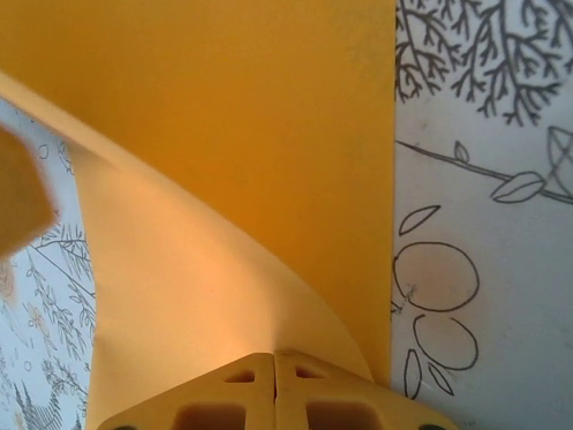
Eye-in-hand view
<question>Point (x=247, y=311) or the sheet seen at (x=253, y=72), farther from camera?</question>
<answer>Point (x=247, y=311).</answer>
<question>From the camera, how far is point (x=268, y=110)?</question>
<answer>Approximately 7.3 cm.</answer>
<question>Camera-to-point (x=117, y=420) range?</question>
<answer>Approximately 6.6 cm.</answer>
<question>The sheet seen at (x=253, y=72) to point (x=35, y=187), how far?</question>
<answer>Approximately 4.0 cm.</answer>
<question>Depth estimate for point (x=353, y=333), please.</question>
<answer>Approximately 7.7 cm.</answer>
